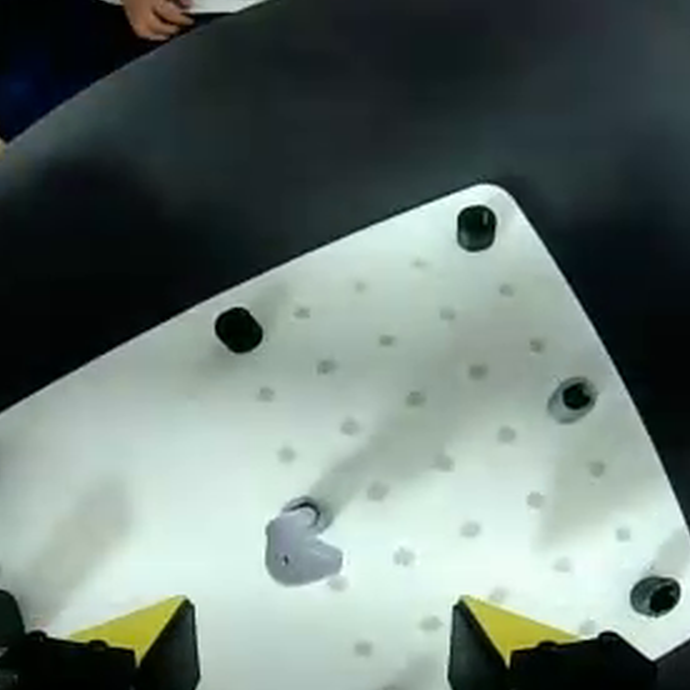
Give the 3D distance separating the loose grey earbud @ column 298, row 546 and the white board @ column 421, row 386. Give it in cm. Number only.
6.2
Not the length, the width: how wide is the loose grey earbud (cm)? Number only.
1.4
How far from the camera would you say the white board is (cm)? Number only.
15.2
